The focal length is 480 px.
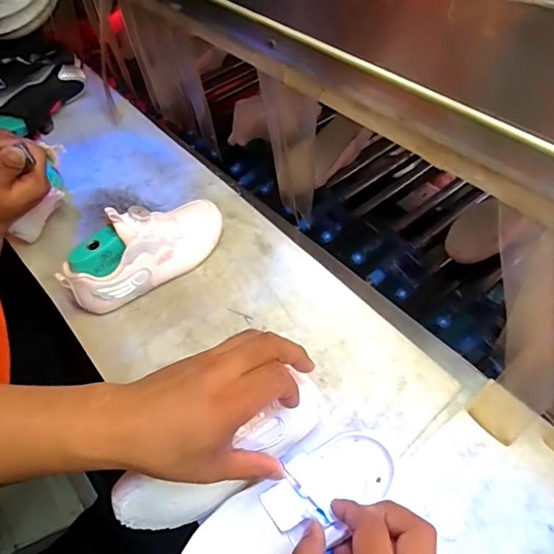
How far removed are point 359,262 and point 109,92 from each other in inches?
22.95

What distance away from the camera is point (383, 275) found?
612mm

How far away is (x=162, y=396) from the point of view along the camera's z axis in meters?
0.333

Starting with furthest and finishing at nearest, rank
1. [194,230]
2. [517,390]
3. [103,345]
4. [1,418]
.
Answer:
[194,230] → [103,345] → [517,390] → [1,418]

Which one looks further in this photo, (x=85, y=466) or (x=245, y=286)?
(x=245, y=286)

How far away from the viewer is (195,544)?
0.383 metres

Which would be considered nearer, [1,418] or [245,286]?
[1,418]

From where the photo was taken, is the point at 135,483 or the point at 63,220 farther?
the point at 63,220

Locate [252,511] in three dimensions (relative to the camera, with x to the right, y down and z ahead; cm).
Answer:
(-2.0, 19.2, 39.5)

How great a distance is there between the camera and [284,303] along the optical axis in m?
0.557

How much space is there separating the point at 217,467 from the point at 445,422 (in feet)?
0.741

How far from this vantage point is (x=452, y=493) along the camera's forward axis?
1.341 feet

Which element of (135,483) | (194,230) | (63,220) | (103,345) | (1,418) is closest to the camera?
(1,418)

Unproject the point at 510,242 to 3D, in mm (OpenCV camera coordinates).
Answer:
(181, -26, 374)

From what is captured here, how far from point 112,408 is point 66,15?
91.1 cm

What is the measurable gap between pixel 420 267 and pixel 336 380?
0.232 meters

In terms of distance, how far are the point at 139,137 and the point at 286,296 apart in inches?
16.50

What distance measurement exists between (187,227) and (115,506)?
0.328 metres

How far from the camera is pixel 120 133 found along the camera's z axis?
0.812 m

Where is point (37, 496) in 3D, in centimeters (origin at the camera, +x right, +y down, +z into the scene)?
(-45.7, 41.7, 91.8)

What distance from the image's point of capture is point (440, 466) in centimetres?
42.4

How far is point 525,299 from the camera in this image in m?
0.386

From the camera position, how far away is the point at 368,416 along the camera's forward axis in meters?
0.456
